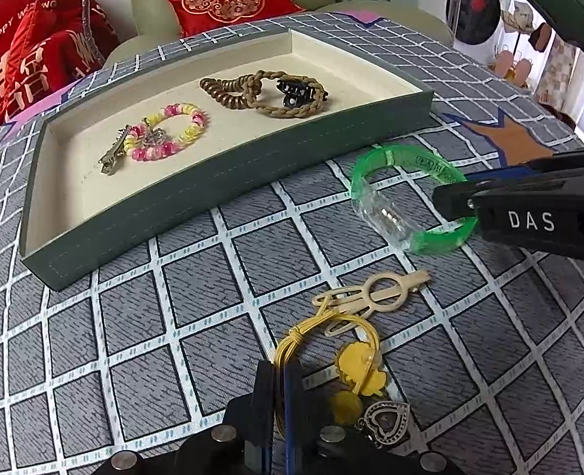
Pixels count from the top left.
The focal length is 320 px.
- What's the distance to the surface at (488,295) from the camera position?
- It's about 14 centimetres away.
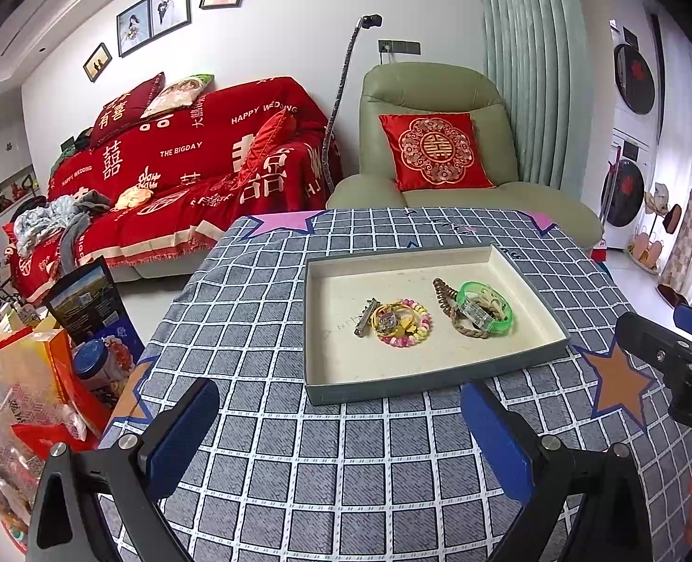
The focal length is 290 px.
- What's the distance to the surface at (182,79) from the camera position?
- It's about 130 centimetres away.
